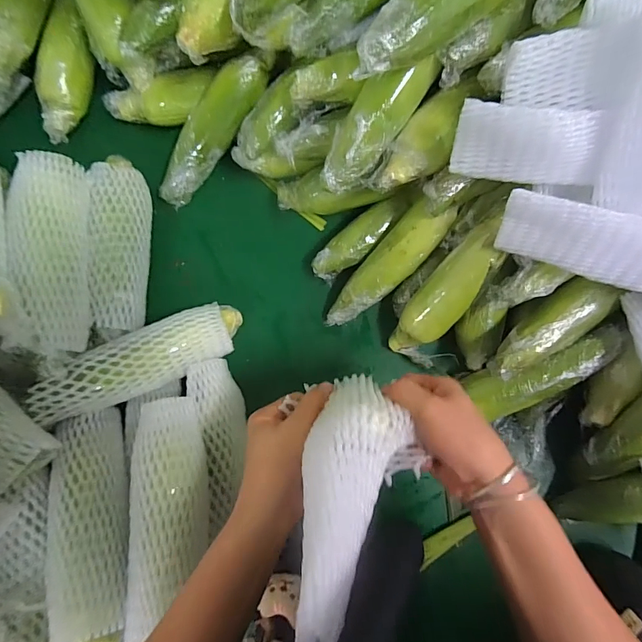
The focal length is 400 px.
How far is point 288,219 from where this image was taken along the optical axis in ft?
1.737

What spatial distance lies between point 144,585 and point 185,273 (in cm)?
33.5

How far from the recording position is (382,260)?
460 millimetres

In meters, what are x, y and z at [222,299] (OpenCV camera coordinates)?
(-0.125, -0.030, 0.527)

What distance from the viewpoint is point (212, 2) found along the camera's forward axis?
0.405m

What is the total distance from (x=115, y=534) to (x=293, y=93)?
1.566 feet

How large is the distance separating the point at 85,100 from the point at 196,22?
222 millimetres

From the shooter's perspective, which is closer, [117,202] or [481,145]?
[481,145]

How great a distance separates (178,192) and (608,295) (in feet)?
1.683

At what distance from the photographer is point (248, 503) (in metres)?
0.307

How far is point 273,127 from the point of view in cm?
44.8

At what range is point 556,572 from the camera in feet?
0.831

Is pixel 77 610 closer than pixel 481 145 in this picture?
No

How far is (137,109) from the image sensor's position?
0.517 m

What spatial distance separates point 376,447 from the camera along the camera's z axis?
27.7cm

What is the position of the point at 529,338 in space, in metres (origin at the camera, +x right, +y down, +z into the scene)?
(0.223, 0.017, 0.404)

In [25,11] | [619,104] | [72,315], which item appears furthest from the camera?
[25,11]

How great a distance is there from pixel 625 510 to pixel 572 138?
39.2 centimetres

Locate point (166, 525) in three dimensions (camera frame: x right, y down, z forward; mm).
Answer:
(-138, 185, 381)

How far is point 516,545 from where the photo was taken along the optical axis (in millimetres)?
265

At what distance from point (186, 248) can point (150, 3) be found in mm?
264

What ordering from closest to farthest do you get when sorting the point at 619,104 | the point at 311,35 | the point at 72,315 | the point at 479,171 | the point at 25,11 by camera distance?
the point at 619,104 < the point at 479,171 < the point at 311,35 < the point at 72,315 < the point at 25,11

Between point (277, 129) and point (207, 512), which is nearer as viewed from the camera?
point (207, 512)
